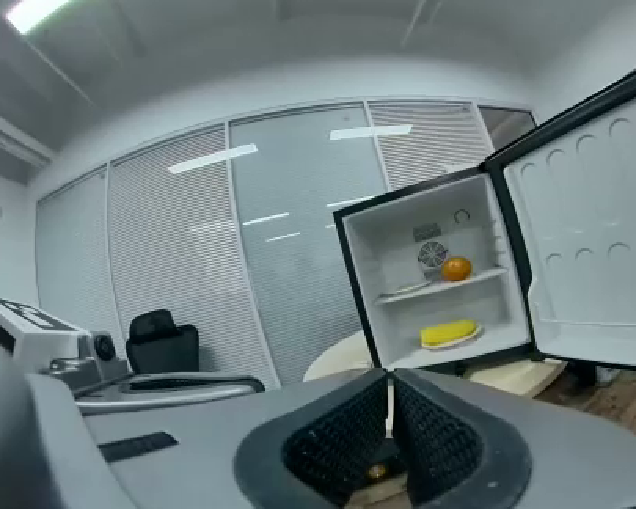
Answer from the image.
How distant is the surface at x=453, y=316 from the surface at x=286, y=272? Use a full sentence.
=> A straight line from the surface at x=286, y=272 to the surface at x=453, y=316 would be 3.8 feet long.
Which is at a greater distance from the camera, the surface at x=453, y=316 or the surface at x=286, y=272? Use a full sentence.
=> Between the surface at x=453, y=316 and the surface at x=286, y=272, the one lying at greater depth is the surface at x=286, y=272.
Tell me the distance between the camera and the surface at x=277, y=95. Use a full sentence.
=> From the viewpoint of this photo, the surface at x=277, y=95 is 5.8 feet away.
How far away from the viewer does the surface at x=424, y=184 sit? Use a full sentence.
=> In this image, the depth of the surface at x=424, y=184 is roughly 1.6 feet.
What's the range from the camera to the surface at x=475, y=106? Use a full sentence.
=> The estimated depth of the surface at x=475, y=106 from the camera is 5.6 feet.
